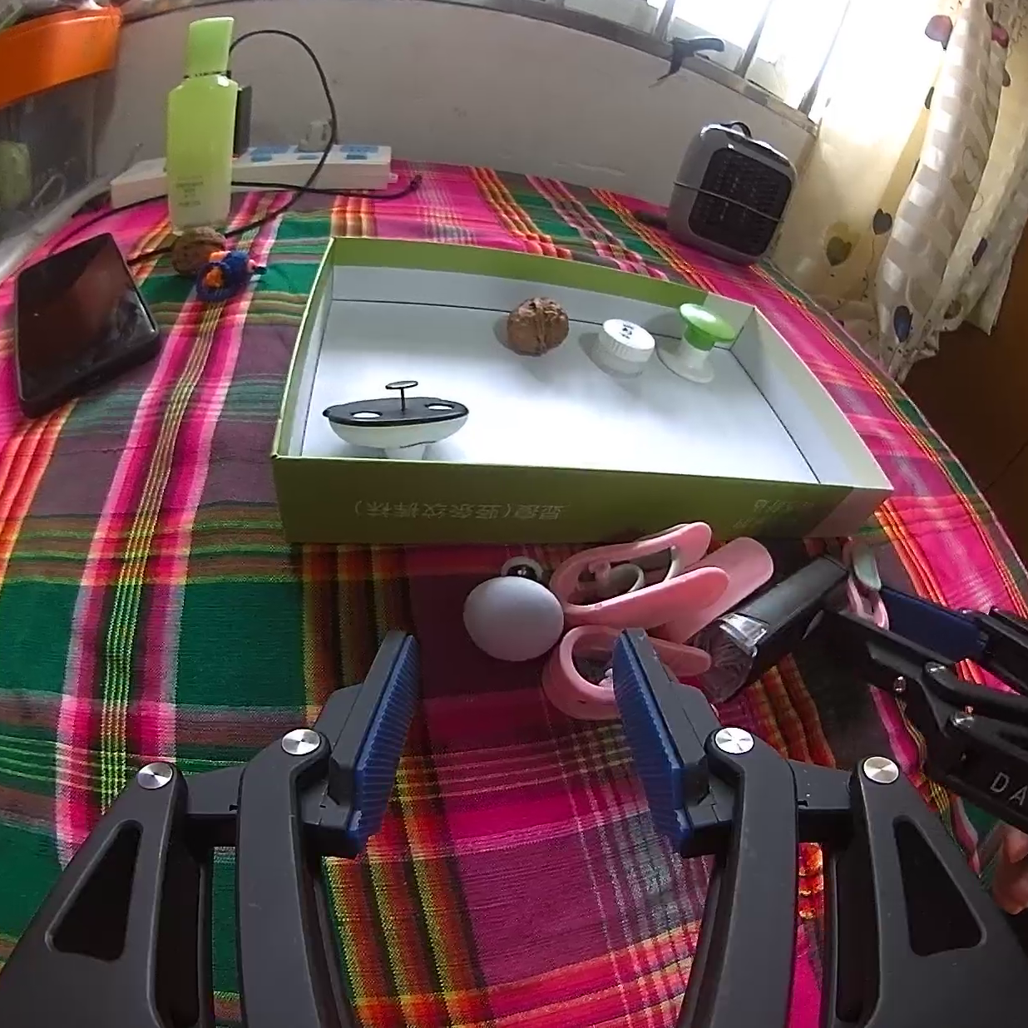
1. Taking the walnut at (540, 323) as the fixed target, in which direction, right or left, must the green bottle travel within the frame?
Right
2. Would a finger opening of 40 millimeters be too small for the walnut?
No
